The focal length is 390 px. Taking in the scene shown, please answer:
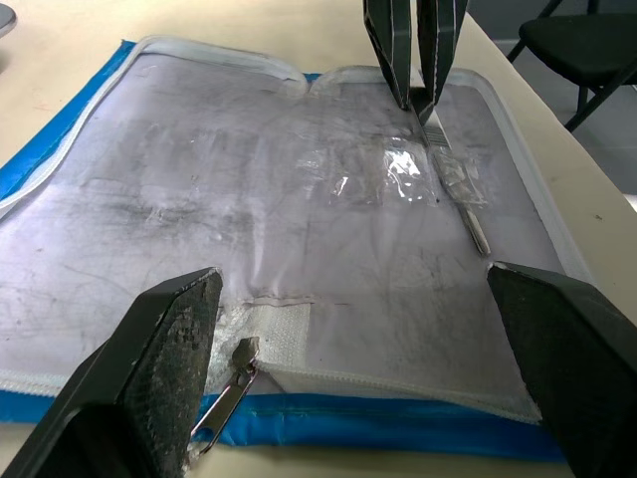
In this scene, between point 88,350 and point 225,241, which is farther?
point 225,241

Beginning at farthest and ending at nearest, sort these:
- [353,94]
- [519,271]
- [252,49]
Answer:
[252,49], [353,94], [519,271]

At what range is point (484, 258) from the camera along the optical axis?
0.11 meters

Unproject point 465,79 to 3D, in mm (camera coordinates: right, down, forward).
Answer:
(70, -76, 187)

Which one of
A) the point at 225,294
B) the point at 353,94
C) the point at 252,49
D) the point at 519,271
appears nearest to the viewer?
the point at 519,271

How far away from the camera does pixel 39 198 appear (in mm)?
133

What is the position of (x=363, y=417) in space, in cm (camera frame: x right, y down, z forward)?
(1.0, 3.9, 8.6)

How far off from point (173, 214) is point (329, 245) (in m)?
0.05

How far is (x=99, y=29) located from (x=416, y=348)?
0.28 metres

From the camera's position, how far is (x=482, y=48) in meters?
0.22

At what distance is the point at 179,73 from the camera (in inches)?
7.67

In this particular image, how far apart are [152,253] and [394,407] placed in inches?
3.19

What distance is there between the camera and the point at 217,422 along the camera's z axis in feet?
0.28

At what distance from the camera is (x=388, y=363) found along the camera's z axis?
96 millimetres

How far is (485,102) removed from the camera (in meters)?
0.18

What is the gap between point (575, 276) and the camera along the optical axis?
0.372 ft

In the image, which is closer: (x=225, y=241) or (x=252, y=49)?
(x=225, y=241)

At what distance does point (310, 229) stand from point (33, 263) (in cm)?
8.3

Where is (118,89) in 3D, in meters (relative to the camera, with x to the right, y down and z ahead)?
(-0.094, -0.071, 0.185)

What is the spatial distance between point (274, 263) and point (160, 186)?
0.05m

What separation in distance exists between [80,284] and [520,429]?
117 millimetres

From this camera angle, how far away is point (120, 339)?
63 mm

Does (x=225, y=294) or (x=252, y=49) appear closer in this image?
(x=225, y=294)
